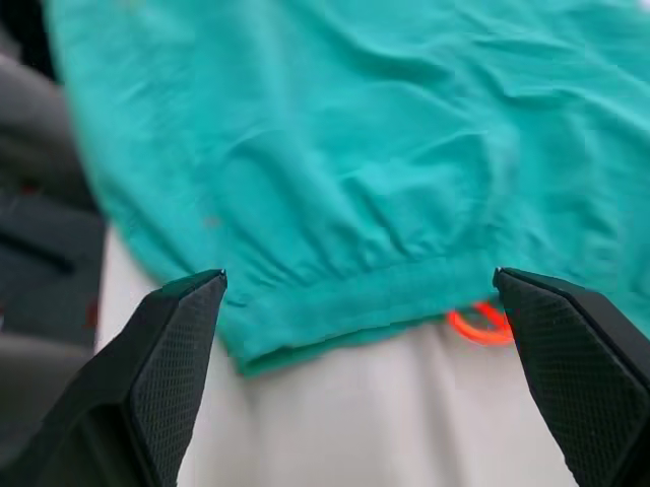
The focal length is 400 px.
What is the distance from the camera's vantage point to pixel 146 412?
6.1cm

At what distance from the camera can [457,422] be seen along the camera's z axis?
0.586 feet

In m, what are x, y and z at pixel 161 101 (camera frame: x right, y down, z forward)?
(-0.076, -0.070, 0.193)

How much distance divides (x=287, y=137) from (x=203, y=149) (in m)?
0.040

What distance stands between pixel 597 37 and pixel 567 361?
0.288 metres

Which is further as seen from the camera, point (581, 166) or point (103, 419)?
point (581, 166)

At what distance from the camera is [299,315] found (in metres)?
0.161

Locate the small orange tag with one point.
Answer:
[480, 324]

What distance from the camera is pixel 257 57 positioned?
0.201 m

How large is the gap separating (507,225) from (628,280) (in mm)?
68

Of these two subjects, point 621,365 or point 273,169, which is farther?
point 273,169

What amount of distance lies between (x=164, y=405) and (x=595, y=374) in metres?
0.072

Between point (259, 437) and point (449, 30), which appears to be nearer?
point (259, 437)

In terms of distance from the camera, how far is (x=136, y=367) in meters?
0.060

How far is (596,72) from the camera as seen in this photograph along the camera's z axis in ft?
0.795

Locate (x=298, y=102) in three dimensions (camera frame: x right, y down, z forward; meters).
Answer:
(-0.011, -0.075, 0.210)

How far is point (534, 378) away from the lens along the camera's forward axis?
3.34 inches

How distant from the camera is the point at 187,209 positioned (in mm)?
174
